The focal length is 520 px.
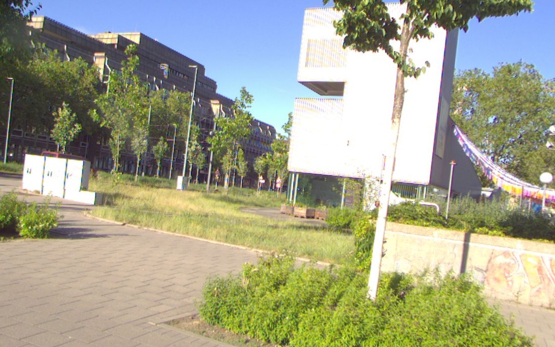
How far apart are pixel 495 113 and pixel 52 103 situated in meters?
59.3

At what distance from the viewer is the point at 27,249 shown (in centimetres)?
729

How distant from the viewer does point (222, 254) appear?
30.2ft

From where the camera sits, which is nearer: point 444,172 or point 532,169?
point 444,172

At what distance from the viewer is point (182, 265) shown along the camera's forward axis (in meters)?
7.60

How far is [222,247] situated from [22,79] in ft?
229

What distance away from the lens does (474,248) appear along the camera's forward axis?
27.8 ft

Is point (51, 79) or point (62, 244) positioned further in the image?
point (51, 79)

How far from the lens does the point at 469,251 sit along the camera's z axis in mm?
8488

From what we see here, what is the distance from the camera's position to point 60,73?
228 ft

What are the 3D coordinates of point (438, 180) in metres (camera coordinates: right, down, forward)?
(10.52, 0.44, 34.91)

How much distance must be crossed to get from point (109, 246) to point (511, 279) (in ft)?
21.1

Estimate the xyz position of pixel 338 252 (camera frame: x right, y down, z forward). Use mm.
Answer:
(1171, 1493, 10096)

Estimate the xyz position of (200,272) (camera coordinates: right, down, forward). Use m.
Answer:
(-1.12, 1.37, 7.34)

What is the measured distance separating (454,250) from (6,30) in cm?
830

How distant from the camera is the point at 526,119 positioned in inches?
2715

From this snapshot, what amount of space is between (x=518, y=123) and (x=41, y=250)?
228 ft

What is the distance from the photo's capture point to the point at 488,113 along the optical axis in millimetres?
71729

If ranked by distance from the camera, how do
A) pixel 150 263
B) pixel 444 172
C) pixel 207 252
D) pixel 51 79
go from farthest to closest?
pixel 51 79
pixel 444 172
pixel 207 252
pixel 150 263

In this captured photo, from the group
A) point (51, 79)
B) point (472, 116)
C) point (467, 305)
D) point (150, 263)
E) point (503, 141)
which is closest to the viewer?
point (467, 305)

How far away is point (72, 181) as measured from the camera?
18.4m

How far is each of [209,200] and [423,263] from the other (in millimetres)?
23758

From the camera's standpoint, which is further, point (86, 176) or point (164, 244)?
point (86, 176)
